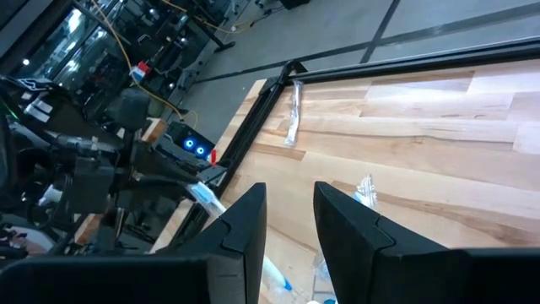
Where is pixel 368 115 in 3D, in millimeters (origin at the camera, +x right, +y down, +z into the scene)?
(182, -64, 502)

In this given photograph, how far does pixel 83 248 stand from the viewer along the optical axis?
4.633 ft

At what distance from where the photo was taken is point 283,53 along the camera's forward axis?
10.093ft

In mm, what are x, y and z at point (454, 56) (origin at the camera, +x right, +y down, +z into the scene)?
(288, -145, 422)

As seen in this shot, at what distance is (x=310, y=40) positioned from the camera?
110.79 inches

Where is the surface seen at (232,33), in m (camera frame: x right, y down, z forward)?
(-0.653, -2.095, 4.921)

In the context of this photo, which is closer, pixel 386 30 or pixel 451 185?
pixel 451 185

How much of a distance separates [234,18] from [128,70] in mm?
2347

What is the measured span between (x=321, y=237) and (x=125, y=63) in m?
4.540

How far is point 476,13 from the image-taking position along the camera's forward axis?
5.234 ft

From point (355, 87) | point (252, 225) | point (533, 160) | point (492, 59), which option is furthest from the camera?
point (355, 87)

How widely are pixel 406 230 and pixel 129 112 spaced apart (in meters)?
0.293

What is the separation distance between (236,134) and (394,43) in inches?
66.34

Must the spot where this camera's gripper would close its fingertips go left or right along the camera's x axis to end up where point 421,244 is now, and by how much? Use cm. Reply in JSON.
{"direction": "right", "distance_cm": 2.3}

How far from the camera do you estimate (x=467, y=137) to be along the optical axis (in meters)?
0.361

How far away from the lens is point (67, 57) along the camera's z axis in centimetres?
360.3

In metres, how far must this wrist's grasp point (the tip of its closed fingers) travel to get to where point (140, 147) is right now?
0.252

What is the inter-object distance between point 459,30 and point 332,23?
4.337 ft

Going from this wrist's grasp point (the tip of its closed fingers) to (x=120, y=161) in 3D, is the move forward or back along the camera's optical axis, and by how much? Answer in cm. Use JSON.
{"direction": "forward", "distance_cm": 19.5}

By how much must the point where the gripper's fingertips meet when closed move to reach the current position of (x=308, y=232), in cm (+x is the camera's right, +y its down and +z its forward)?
(5.4, 11.7, 34.2)

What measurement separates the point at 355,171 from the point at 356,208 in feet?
1.286

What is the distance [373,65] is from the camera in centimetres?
54.0

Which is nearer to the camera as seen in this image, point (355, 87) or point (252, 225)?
point (252, 225)

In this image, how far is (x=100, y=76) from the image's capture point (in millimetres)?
3779

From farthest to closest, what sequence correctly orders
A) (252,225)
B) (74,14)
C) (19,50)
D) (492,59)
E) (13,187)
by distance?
(74,14)
(19,50)
(492,59)
(13,187)
(252,225)

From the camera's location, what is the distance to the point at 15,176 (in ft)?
0.756

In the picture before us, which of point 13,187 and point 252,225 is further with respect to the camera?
point 13,187
